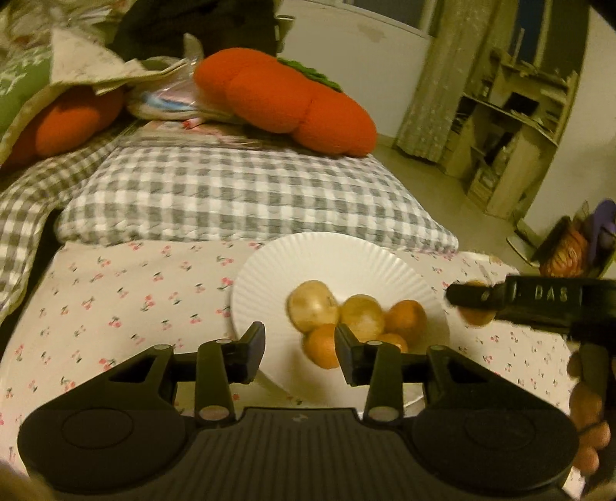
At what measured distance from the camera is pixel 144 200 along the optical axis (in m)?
0.300

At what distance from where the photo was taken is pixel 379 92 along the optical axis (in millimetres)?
1902

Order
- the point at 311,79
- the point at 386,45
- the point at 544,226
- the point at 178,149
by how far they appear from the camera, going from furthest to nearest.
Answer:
the point at 386,45 → the point at 544,226 → the point at 311,79 → the point at 178,149

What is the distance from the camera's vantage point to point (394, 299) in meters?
0.300

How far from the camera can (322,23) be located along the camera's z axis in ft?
4.984

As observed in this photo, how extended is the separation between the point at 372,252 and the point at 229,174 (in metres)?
0.204

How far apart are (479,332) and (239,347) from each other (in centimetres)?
34.7

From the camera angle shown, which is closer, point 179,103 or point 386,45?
point 179,103

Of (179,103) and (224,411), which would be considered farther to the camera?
(179,103)

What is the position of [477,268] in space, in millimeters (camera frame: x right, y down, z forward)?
(307, 8, 426)

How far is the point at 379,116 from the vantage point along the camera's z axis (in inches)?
80.65

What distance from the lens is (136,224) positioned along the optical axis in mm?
306

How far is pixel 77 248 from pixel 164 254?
127 millimetres

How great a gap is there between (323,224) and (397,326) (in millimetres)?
179

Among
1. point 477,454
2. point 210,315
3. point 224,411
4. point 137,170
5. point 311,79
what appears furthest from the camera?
point 311,79

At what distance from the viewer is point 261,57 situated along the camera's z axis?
0.413 m

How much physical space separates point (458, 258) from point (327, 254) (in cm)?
26.6

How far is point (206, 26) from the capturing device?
0.693 m

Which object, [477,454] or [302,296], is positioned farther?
[302,296]

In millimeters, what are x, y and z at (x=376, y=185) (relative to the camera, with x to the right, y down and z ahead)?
(119, -120, 418)

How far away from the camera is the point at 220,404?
0.064 meters

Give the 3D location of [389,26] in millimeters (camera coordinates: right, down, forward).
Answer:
(677, -1784, 1516)

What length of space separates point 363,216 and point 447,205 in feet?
4.877
